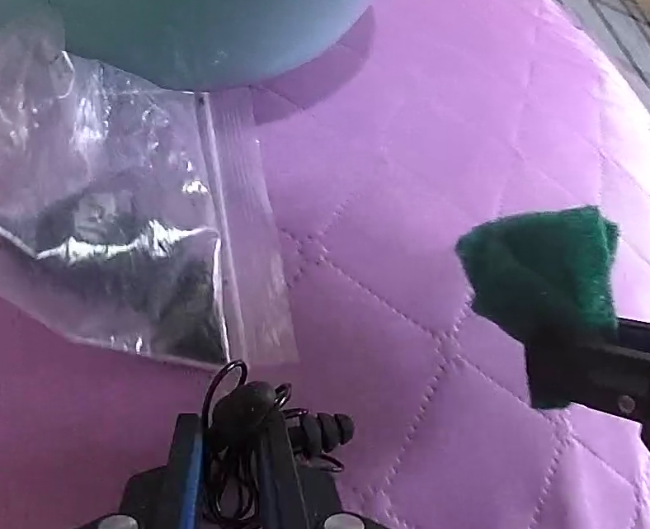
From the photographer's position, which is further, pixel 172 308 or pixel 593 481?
pixel 593 481

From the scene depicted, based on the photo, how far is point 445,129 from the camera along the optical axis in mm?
230

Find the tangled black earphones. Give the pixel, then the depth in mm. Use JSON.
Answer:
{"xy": [242, 406], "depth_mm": 110}

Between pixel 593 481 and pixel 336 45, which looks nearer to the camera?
pixel 593 481

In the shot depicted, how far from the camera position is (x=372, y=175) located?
0.199 meters

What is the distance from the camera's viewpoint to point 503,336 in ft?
0.602

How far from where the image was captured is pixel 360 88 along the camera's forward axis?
0.225m

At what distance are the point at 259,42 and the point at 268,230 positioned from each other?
0.207 ft

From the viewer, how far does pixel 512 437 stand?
16.5cm

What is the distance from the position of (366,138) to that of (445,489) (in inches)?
5.46

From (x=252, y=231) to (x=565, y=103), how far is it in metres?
0.239

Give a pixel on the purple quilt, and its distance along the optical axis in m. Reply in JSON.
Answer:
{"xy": [400, 189], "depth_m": 0.200}

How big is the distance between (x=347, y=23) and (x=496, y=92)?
0.370ft

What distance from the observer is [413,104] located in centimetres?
23.2

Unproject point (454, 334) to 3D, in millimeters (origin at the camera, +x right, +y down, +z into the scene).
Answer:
(47, 24, 176)

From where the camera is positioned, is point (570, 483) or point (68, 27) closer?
point (68, 27)

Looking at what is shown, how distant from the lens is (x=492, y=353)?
0.583 feet

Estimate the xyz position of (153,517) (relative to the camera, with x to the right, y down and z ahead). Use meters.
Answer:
(-0.027, 0.043, 0.074)

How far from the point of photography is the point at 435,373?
0.166 metres
